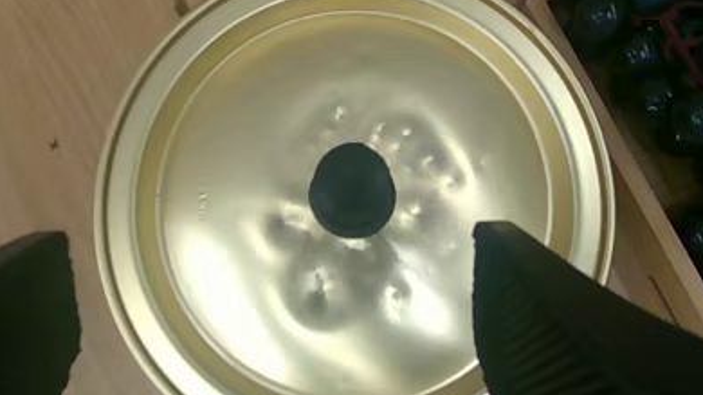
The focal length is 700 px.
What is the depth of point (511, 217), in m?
0.233
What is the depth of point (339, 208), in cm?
20.8
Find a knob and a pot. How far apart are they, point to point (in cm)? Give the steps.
Knob: pixel (352, 188), depth: about 20.7 cm
Pot: pixel (273, 143), depth: about 23.9 cm
Gap across the image: about 2.9 cm
Depth gap = 23.9 - 20.7 = 3.2 cm
Distance = sqrt(gap across the image^2 + depth gap^2) = sqrt(2.9^2 + 3.2^2) = 4.3 cm
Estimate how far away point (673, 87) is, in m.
0.272
